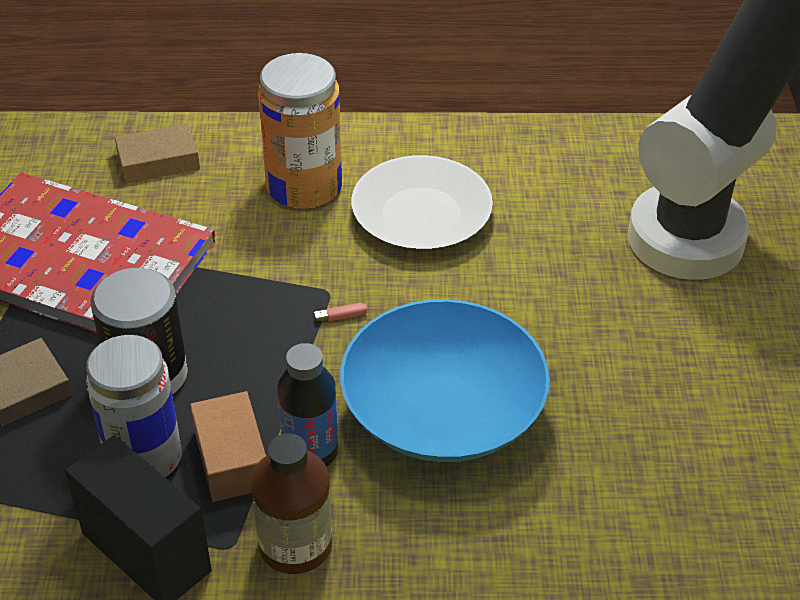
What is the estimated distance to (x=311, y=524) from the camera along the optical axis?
3.482ft

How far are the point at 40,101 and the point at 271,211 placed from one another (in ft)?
4.995

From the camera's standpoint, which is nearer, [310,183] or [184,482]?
[184,482]

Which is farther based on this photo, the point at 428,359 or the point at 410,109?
the point at 410,109

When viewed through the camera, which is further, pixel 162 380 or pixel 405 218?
pixel 405 218

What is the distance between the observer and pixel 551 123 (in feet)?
5.008

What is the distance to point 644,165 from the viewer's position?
1.301 m

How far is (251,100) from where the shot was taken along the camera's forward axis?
278.2 cm

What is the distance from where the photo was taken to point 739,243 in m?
1.338

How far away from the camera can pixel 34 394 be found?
1.206 m

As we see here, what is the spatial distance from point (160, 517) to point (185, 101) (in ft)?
6.098

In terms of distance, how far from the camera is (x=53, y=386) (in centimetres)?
121.3

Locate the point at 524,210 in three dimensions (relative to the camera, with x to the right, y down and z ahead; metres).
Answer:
(0.132, -0.095, 1.421)

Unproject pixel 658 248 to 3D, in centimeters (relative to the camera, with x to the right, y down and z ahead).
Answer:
(25.8, -5.1, 133.4)

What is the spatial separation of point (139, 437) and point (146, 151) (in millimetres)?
438

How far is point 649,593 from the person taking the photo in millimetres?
1092

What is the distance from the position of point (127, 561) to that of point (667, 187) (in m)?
0.615
